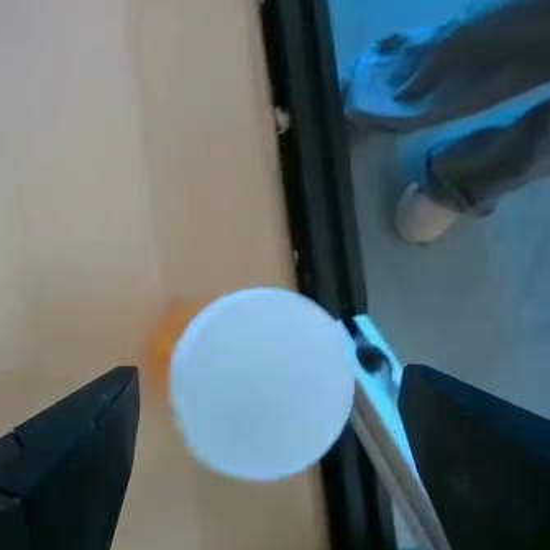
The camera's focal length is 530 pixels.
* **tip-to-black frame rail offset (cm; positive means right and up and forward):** (+3, +1, +10)
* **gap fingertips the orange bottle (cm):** 1
